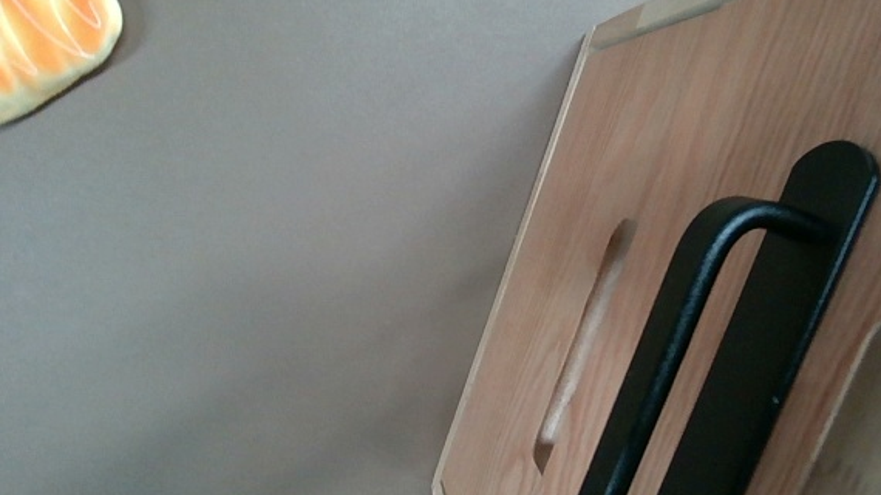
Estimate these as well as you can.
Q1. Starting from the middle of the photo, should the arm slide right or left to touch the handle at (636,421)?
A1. Right

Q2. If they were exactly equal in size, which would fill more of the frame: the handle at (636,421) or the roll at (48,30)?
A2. The handle

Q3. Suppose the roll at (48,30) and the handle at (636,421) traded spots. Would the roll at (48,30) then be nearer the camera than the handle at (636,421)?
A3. Yes

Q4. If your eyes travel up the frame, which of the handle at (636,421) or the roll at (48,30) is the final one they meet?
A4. The roll

